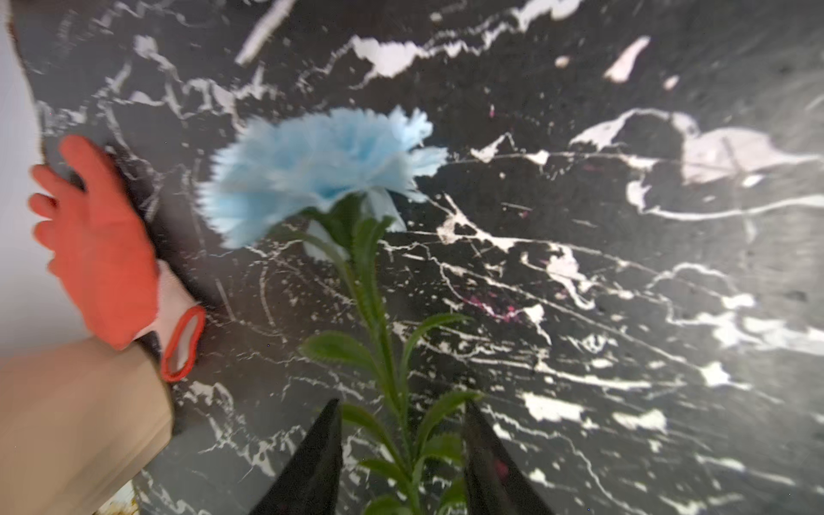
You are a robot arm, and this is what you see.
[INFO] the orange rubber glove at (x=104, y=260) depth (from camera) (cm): 19.9
